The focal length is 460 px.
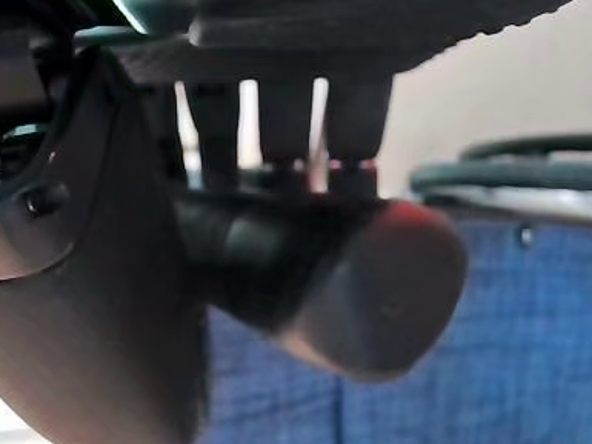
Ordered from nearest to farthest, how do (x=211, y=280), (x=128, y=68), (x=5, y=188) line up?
(x=5, y=188), (x=128, y=68), (x=211, y=280)

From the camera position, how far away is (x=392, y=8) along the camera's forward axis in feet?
0.19

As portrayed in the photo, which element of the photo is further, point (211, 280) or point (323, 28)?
point (211, 280)

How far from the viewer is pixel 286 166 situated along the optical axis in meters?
0.13

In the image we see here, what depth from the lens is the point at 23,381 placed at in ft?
0.23

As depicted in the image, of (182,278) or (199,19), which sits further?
(182,278)

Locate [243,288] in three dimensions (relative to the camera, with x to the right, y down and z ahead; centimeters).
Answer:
(-1.1, 1.4, 9.7)

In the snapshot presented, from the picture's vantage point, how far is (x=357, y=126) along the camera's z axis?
121mm

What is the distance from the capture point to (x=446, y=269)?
0.10 metres

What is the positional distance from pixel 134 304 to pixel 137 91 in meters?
0.04

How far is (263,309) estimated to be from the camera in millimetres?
91

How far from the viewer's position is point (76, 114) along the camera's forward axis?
0.06 m

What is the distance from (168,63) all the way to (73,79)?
2.3 centimetres

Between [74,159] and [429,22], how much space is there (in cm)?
4.8

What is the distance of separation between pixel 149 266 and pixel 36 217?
2.3 centimetres

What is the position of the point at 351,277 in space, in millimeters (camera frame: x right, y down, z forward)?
(9, 10, 84)

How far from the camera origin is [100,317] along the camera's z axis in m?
0.07

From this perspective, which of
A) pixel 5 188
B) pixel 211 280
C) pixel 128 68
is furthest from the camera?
pixel 211 280

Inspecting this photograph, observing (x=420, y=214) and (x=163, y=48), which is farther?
(x=420, y=214)

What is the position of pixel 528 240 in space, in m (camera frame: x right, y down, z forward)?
(0.153, 0.013, 0.340)

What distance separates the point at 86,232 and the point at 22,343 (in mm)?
21

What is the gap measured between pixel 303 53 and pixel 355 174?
4.8cm

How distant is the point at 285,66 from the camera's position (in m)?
0.09
